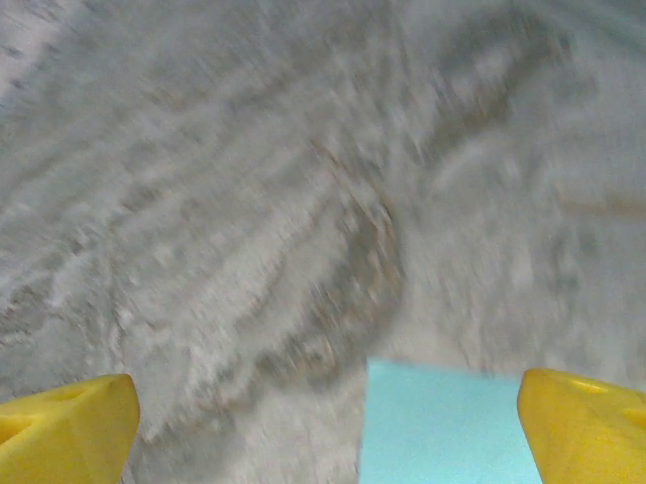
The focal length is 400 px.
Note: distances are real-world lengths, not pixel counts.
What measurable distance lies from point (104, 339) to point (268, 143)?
0.585 feet

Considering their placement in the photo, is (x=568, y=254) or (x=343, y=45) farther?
(x=343, y=45)

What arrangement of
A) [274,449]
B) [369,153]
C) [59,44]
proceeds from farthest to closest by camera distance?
[59,44], [369,153], [274,449]

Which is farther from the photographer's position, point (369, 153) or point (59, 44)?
point (59, 44)

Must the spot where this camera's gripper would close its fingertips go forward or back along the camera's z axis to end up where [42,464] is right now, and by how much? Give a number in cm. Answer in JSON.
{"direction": "back", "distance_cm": 2.8}

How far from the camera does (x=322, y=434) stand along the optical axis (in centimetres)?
20.2

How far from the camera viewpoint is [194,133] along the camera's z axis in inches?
11.46

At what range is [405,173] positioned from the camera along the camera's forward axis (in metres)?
0.220

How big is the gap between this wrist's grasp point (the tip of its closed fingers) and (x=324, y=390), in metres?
0.122

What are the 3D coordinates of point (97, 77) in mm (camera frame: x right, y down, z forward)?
(-208, -152, 357)

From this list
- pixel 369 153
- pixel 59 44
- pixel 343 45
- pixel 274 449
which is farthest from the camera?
pixel 59 44

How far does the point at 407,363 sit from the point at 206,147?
0.200 m

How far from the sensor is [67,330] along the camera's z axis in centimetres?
29.1

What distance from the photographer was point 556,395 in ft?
0.262

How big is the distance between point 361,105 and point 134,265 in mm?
192

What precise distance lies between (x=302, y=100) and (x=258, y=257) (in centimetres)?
10.8

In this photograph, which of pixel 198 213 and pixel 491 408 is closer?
pixel 491 408

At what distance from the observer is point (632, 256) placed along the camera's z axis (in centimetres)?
17.1

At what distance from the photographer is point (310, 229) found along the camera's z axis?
0.768 feet

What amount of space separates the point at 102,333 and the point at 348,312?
7.22 inches

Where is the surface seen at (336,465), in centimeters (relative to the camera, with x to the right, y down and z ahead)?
(0.6, 11.2, 19.6)

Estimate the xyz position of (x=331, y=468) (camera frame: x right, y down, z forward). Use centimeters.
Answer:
(0.4, 11.3, 19.6)

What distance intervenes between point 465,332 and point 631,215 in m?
0.090

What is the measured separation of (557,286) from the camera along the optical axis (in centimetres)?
17.9

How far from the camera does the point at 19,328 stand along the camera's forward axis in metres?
0.311

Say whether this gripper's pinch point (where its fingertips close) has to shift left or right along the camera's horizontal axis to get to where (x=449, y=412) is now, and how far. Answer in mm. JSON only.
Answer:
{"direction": "right", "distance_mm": 57}

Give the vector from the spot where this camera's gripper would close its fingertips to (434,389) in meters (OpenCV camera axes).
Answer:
(0.052, 0.035, 0.094)
